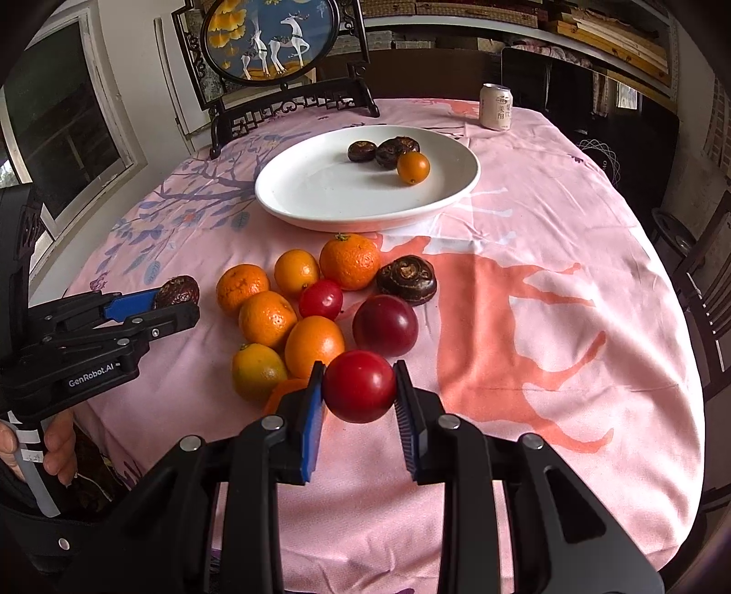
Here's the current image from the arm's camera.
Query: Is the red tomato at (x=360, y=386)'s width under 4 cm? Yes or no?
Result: Yes
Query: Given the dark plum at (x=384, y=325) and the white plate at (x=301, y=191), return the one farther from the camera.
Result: The white plate
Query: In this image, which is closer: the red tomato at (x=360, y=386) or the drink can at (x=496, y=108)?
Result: The red tomato
